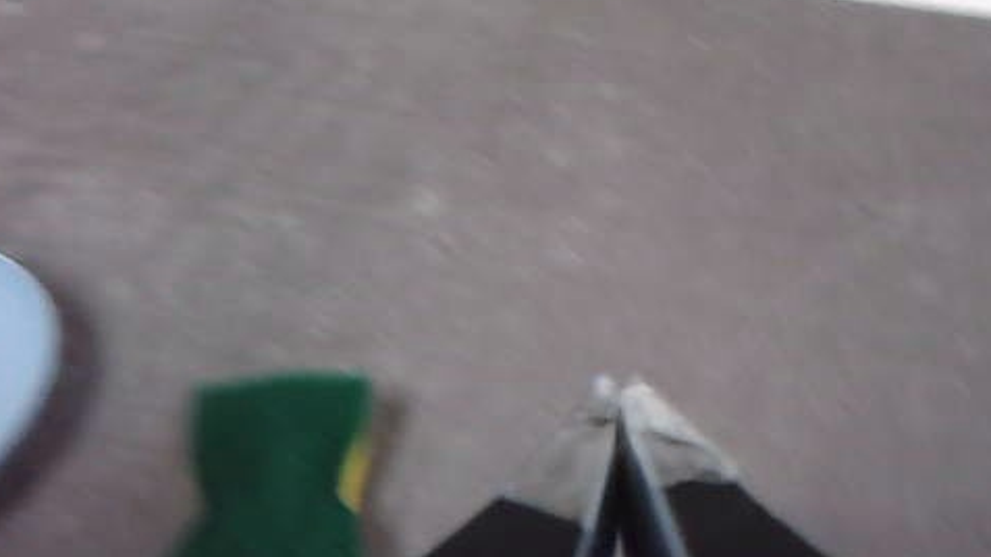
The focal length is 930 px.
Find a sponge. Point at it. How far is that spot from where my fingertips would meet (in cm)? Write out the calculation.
Where the fingertips would meet: pixel (620, 410), depth ≈ 13.4 cm
Sponge: pixel (275, 479), depth ≈ 35.3 cm
Forward = object depth - fingertip depth = 35.3 - 13.4 = 21.9 cm
Right of the fingertips ≈ -13.0 cm
Down from the fingertips ≈ 6.8 cm
Straight-line distance = sqrt(forward^2 + right^2 + down^2) = sqrt(21.9^2 + (-13.0)^2 + 6.8^2) = 26.4 cm
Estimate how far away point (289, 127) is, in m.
0.57
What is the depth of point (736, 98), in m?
0.64
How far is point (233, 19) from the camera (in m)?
0.66
